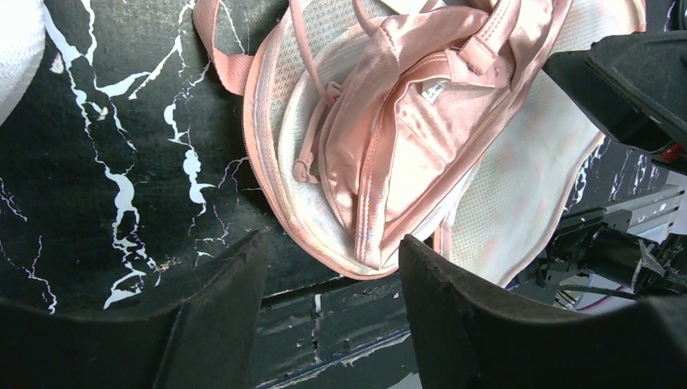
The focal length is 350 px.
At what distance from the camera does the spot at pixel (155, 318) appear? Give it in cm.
around 6.0 cm
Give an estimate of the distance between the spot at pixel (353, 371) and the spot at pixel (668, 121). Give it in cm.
around 26.0 cm
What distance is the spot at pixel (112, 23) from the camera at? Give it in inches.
around 5.8 in
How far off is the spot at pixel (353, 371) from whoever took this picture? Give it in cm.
around 28.8 cm
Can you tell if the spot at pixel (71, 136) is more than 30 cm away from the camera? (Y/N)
N
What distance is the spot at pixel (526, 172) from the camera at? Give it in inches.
around 12.7 in
